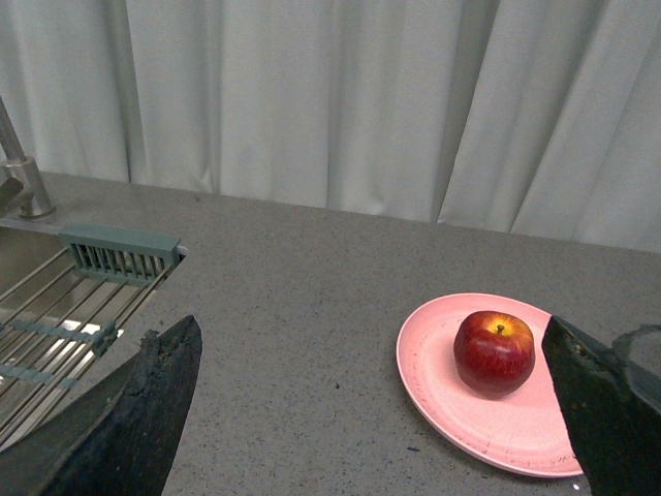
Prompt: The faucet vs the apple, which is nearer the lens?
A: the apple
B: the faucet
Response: A

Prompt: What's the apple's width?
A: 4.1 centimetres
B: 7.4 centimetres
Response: B

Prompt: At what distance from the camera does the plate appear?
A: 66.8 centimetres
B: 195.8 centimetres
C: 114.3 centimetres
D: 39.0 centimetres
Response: D

